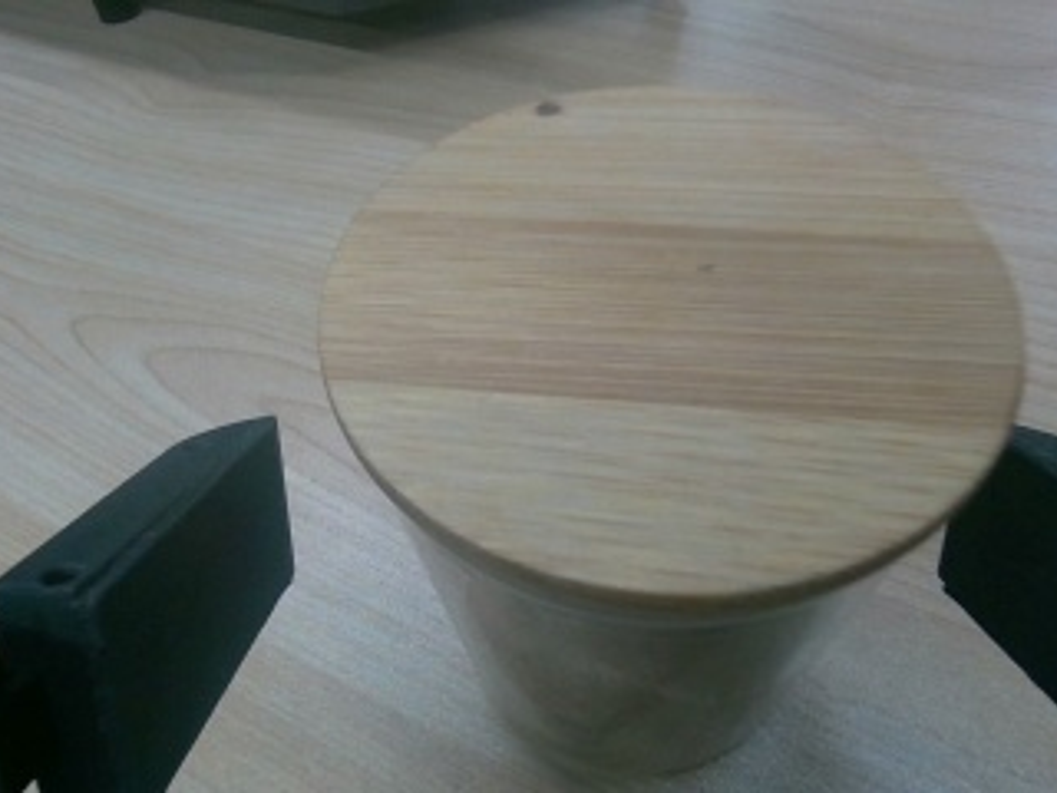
Input: Could you tell me whether the pale wooden lid would fit into a gap 4 cm wide?
Output: no
Input: What distance separates the pale wooden lid from the camera? A rough figure will do. Use a full sentence.
Output: Looking through the camera, the pale wooden lid is about 6 cm away.
